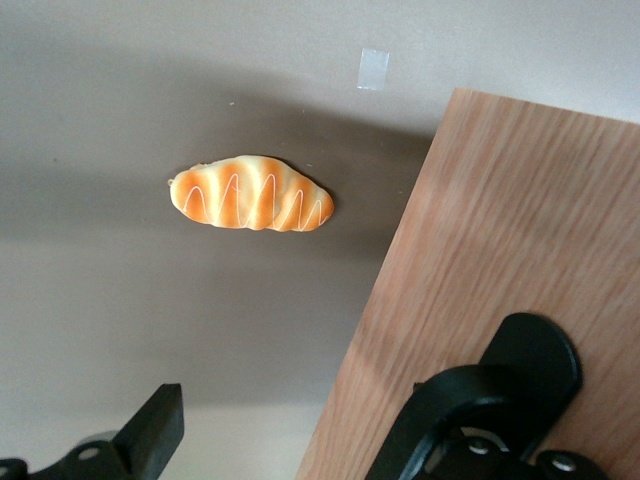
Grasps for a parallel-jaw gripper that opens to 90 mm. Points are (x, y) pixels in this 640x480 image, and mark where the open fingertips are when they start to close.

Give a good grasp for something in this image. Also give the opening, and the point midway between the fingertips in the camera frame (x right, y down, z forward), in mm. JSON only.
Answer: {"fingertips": [[250, 231], [266, 141]], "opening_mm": 81, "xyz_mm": [-55, -48, 329]}

